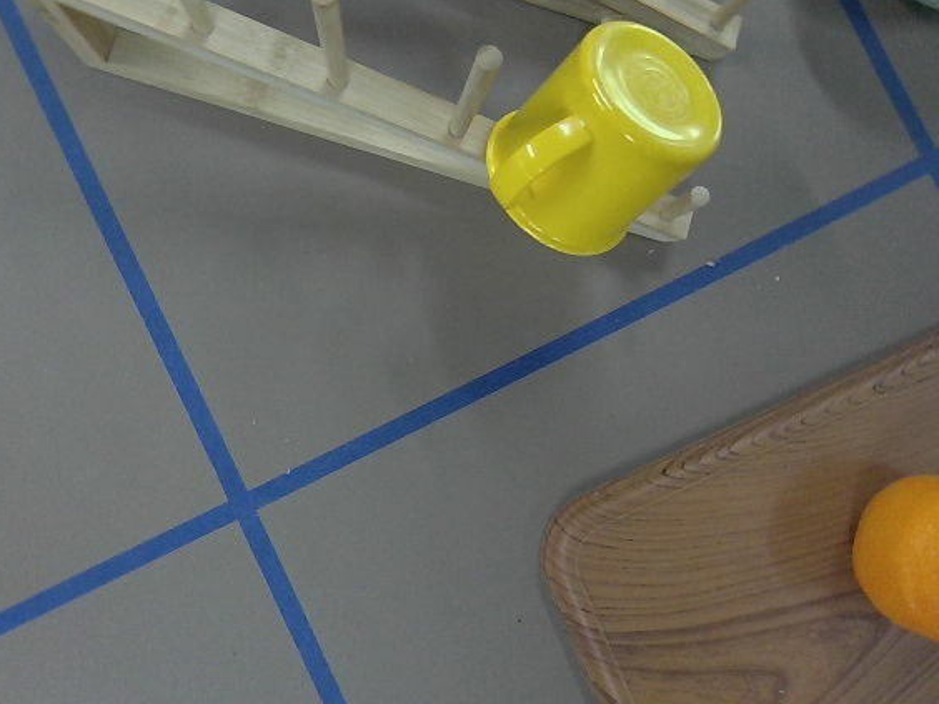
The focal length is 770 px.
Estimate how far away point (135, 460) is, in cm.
37.0
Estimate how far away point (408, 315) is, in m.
0.38
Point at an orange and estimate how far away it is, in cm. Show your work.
Location: (896, 541)
Edges: (895, 481), (895, 623)
Size in pixels = 623 − 481 = 142 px
Actual size ≈ 6.2 cm
Distance from the camera = focal length × actual size / size in pixels = 770 × 6.2 / 142 = 33.6 cm
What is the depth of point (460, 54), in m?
0.40
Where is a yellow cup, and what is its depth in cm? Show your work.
Location: (618, 125)
Edges: (518, 223), (689, 55)
Size in pixels = √((689 − 518)² + (223 − 55)²) = 240 px
Actual size ≈ 9.4 cm
Distance from the camera = focal length × actual size / size in pixels = 770 × 9.4 / 240 = 30.2 cm
